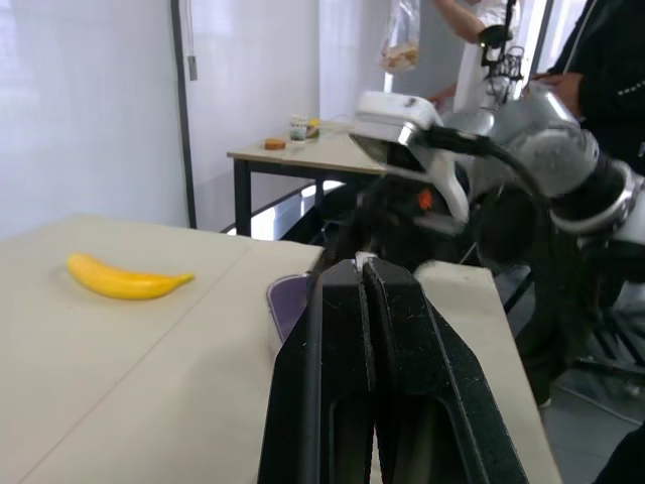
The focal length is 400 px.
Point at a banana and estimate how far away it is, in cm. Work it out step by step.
Position in the image: (115, 282)
Edge pixels: (68, 270), (174, 289)
Size in the image = √((174 − 68)² + (289 − 270)²) = 108 px
Real size ≈ 14.6 cm
Depth = focal length × real size ÷ size in the image = 400 × 14.6 ÷ 108 = 54.1 cm
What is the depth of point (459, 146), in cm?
18.7
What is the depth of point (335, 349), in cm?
6.3
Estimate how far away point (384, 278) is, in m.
0.077
